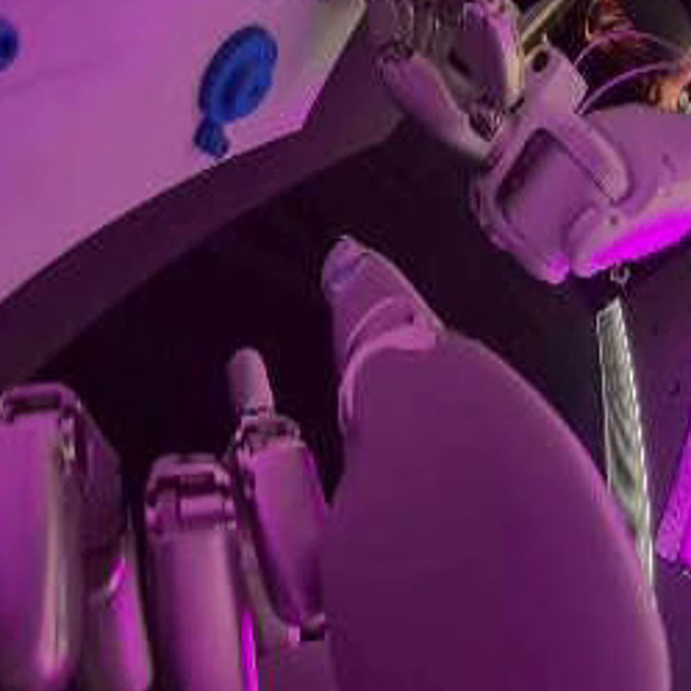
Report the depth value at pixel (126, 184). 21.6cm.
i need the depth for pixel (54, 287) 21.7cm.
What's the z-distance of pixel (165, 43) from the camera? 16.4cm.
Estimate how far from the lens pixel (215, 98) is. 22.0cm.
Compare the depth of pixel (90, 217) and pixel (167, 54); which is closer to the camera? Pixel (167, 54).
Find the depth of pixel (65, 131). 14.6cm.
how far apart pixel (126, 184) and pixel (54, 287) 7.7cm.
